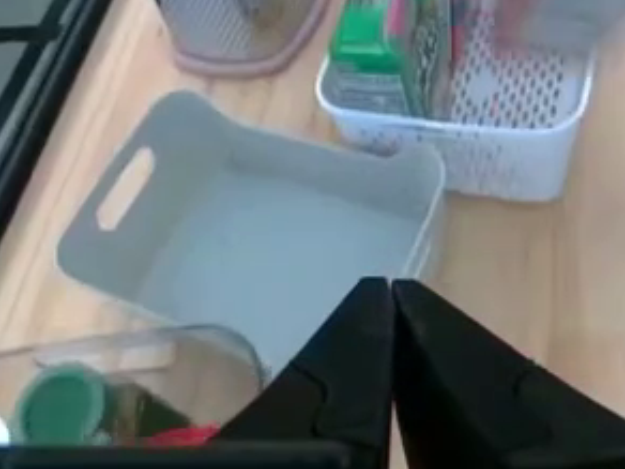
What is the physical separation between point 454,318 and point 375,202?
0.349 meters

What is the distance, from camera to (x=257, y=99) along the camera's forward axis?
526 mm

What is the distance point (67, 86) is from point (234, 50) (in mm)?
158

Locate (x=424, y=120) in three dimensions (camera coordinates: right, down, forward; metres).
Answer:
(0.059, -0.060, 0.361)

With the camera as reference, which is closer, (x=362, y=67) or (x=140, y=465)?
(x=140, y=465)

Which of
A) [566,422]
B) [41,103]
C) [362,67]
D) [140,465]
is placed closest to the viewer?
[140,465]

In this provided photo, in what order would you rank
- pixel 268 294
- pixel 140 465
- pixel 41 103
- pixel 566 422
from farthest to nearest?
pixel 41 103 → pixel 268 294 → pixel 566 422 → pixel 140 465

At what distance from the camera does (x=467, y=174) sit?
0.393 metres

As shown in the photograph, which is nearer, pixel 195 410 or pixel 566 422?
pixel 566 422

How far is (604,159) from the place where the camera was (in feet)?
1.382

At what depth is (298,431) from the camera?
62 mm

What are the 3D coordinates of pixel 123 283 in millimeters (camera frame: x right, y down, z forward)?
(-120, 31, 444)

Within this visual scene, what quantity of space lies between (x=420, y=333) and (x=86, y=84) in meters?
0.553

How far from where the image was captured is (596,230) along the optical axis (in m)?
0.400

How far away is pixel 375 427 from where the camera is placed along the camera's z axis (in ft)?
0.211

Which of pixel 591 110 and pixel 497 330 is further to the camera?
pixel 591 110

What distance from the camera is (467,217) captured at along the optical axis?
0.425 metres

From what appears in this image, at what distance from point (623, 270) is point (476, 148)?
0.110m

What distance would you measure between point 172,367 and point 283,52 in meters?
0.252

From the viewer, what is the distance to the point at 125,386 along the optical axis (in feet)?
1.074

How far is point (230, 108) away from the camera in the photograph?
0.528 m

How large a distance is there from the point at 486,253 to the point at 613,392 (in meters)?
0.103

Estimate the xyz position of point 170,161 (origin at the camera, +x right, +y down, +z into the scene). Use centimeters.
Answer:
(-9.3, -4.8, 45.5)
